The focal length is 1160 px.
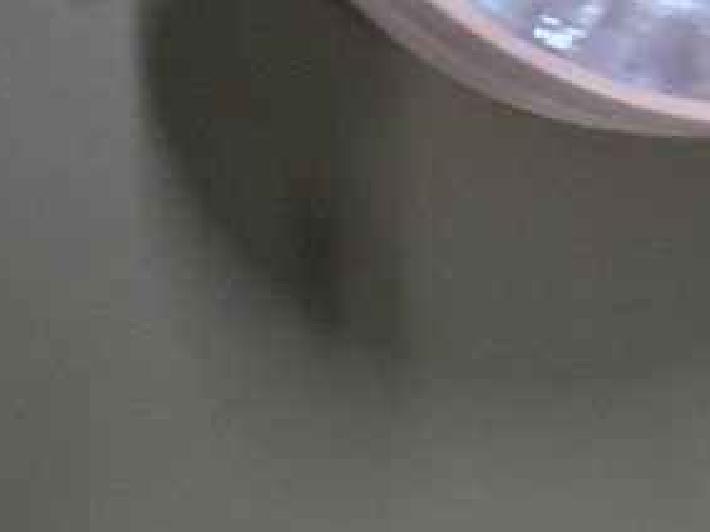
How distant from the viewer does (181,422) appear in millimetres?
282

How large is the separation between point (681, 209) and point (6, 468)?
0.606 ft

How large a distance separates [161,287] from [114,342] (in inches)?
0.71

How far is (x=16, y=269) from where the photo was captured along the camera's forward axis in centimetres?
27.8

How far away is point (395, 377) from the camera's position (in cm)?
29.4

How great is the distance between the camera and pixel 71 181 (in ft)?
0.929

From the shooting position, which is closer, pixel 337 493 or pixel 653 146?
pixel 337 493

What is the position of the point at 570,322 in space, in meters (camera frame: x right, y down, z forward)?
(0.055, 0.015, 0.305)

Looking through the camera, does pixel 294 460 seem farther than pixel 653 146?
No

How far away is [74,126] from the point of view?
285mm

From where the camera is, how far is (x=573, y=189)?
31.0 centimetres

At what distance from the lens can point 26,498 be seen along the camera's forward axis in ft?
0.893

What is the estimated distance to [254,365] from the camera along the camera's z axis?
0.287 meters

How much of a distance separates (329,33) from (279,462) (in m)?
0.110

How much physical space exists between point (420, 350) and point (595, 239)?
2.15 inches

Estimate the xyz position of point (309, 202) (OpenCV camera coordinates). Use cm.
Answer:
(-1.2, -1.6, 29.5)

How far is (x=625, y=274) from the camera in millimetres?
310

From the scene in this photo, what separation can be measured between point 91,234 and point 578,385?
12.9cm

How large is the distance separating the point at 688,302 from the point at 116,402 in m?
0.149

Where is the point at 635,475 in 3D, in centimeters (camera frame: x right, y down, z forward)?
(7.1, 5.4, 30.4)

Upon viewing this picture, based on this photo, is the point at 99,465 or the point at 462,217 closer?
the point at 99,465
